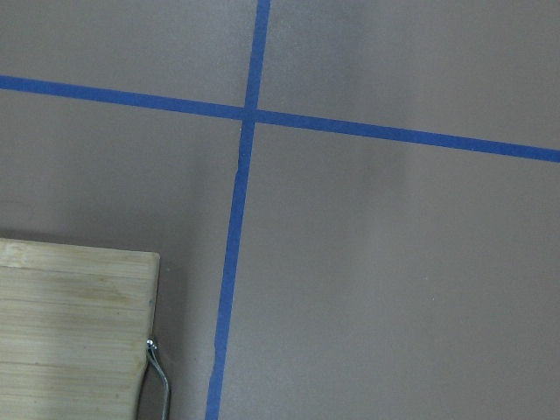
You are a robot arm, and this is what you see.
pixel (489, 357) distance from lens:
33.4 centimeters
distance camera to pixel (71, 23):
31.6 centimeters
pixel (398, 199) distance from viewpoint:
33.2 centimeters
